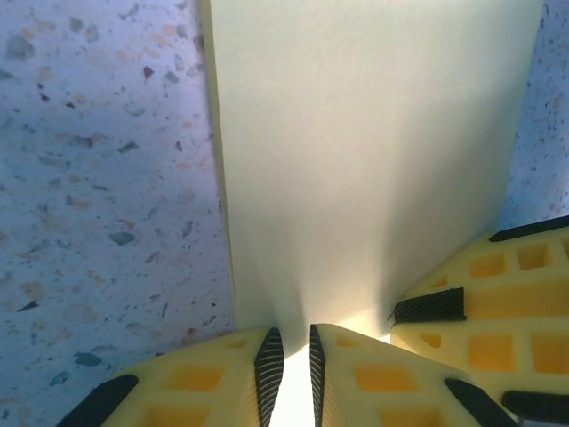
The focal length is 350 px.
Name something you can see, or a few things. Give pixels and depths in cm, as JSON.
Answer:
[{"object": "sheet", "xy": [373, 161], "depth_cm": 9.1}]

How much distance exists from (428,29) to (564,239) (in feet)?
0.222

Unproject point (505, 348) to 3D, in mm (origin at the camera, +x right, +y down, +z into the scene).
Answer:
(51, 31, 79)

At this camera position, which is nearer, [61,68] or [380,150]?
[61,68]

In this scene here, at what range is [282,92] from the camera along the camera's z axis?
7.5 centimetres

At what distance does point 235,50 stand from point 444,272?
9.1 centimetres

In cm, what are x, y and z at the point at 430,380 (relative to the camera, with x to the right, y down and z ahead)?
(2.6, 3.0, 6.1)

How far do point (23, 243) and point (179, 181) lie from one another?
2.9 centimetres

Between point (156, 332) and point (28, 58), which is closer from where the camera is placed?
point (28, 58)

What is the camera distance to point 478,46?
0.322 ft

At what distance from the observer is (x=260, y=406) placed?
8.1cm

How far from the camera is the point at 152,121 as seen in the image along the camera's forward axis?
0.065 metres

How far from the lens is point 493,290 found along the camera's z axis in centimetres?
9.3

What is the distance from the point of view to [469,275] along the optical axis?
102mm

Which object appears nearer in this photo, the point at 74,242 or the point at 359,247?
the point at 74,242

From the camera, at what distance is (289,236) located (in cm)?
8.5

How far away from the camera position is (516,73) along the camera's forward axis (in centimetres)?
10.9

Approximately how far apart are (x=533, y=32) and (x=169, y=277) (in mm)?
130
